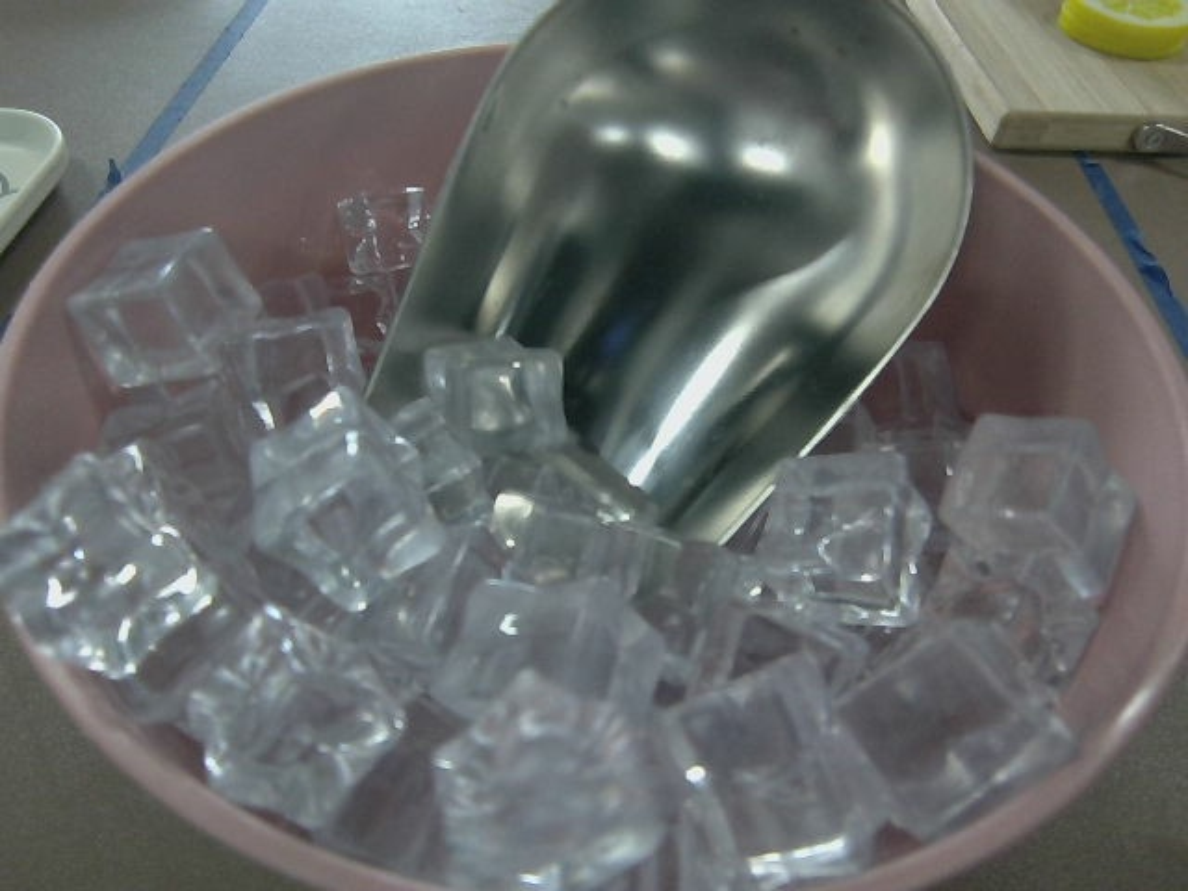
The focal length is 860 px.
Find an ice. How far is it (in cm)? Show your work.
Position in the image: (171, 296)
Opposite edges: (96, 357), (235, 264)
Apparent size = √((235 − 96)² + (357 − 264)²) = 167 px
Physical size ≈ 3.4 cm
Distance = focal length × physical size / apparent size = 860 × 3.4 / 167 = 17.5 cm
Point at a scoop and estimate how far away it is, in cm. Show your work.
Position in the image: (702, 199)
Opposite edges: (468, 135), (915, 322)
Apparent size = √((915 − 468)² + (322 − 135)²) = 485 px
Physical size ≈ 10.2 cm
Distance = focal length × physical size / apparent size = 860 × 10.2 / 485 = 18.1 cm
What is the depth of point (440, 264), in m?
0.189
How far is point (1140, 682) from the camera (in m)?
0.116
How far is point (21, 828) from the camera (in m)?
0.184
